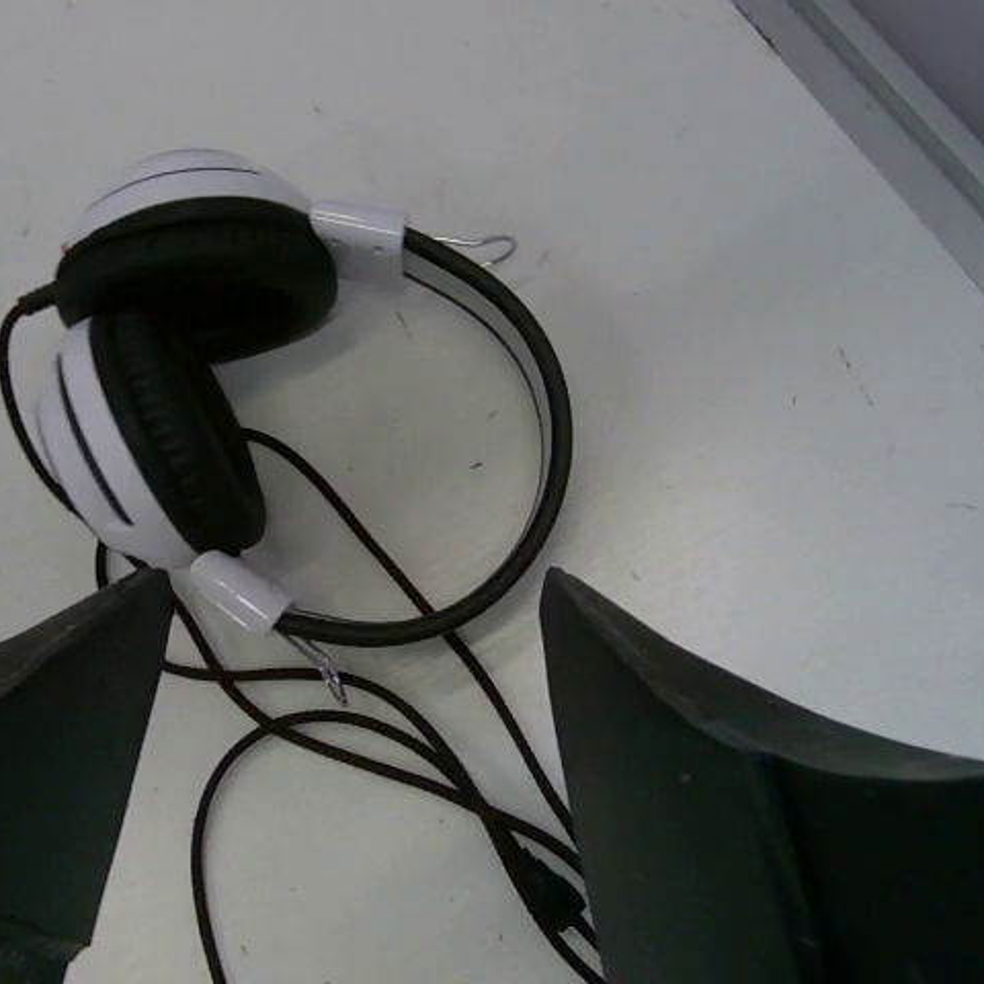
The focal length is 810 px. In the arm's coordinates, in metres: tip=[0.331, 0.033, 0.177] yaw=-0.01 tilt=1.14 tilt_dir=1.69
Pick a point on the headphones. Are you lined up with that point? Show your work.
Headphones: pixel (203, 265)
Going straight down, the gripper lands at: (481, 644)
Offset right in the picture ≈ -0.076 m
Offset up in the picture ≈ 0.118 m
Picture right, in the arm's axes = (cos(yaw), sin(yaw)) = (cos(-0.01), sin(-0.01)) = (1.000, -0.010)
Picture up, in the arm's axes = (-sin(yaw), cos(yaw)) = (0.010, 1.000)
Move = offset right × picture right + offset up × picture up = -0.076 × (1.000, -0.010) + 0.118 × (0.010, 1.000) = (-0.075, 0.119) m
Goal = tip + move = (0.331, 0.033) + (-0.075, 0.119) = (0.256, 0.152) m
Distance to move = √((-0.075)² + 0.119²) = 0.141 m
Lined up (within 0.02 m)? 0.141 ≥ 0.02, so no
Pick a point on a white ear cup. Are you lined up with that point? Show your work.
White ear cup: pixel (85, 449)
Going straight down, the gripper lands at: (481, 644)
Offset right in the picture ≈ -0.113 m
Offset up in the picture ≈ 0.056 m
Picture right, in the arm's axes = (cos(yaw), sin(yaw)) = (cos(-0.01), sin(-0.01)) = (1.000, -0.010)
Picture up, in the arm's axes = (-sin(yaw), cos(yaw)) = (0.010, 1.000)
Move = offset right × picture right + offset up × picture up = -0.113 × (1.000, -0.010) + 0.056 × (0.010, 1.000) = (-0.112, 0.057) m
Goal = tip + move = (0.331, 0.033) + (-0.112, 0.057) = (0.219, 0.090) m
Distance to move = √((-0.112)² + 0.057²) = 0.126 m
Lined up (within 0.02 m)? 0.126 ≥ 0.02, so no
